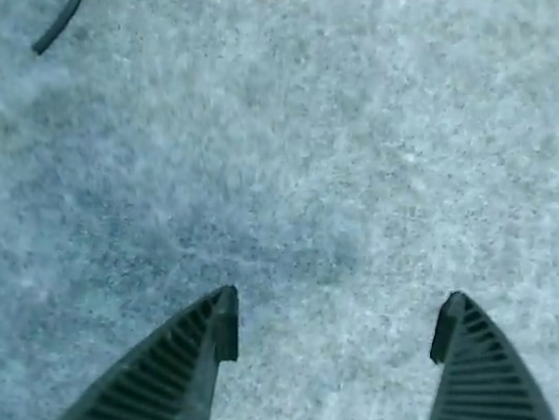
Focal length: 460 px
**What's the depth of the point at (316, 419) in this frame? A rough figure will do. Use a full sentence.**
Along the camera's viewing axis, the point at (316, 419) is 6 inches out.

**Range to the point at (551, 327)? A rough figure will do. Use a full sentence.**
From the look of it, the point at (551, 327) is 7 inches from the camera.

**How much distance separates the camera from the point at (33, 127)? A rough figure will do. Use a full sentence.**
The depth of the point at (33, 127) is 6 inches.

**Of the two, the point at (105, 403) and the point at (507, 40), which is closest to the camera? Use a full sentence.**
The nearer to the camera, of the point at (105, 403) and the point at (507, 40), is the point at (105, 403).

**Give me the range from the camera to the point at (508, 1). A rough figure will do. Use a full sentence.**
The distance between the lens and the point at (508, 1) is 8 inches.

**what is distance of the point at (441, 145) to the camera
A rough figure will do. Use a full sentence.**
Along the camera's viewing axis, the point at (441, 145) is 7 inches out.

**I'd like to know the distance between the point at (507, 40) and the point at (551, 327). A rough figure will do. Use a full sentence.**
Between the point at (507, 40) and the point at (551, 327), the distance is 4 inches.

